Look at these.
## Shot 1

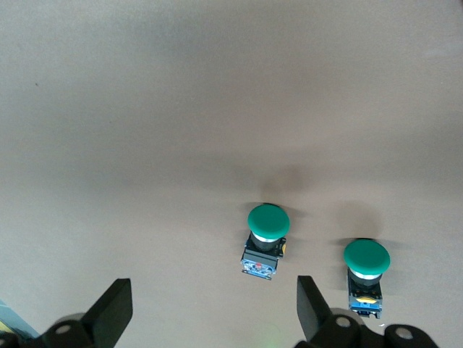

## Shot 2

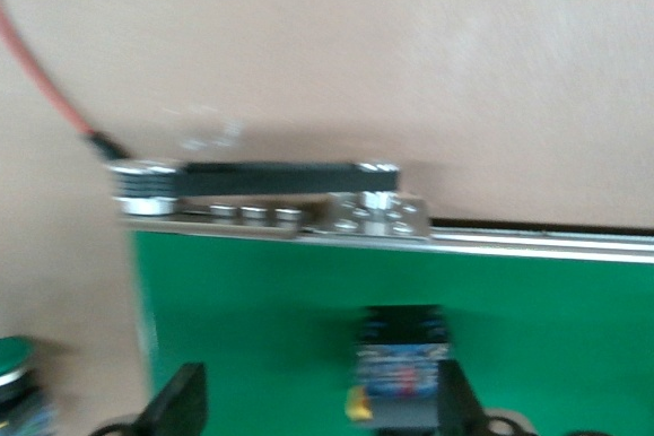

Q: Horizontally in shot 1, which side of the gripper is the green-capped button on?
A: Right
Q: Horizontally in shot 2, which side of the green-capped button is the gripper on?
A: Right
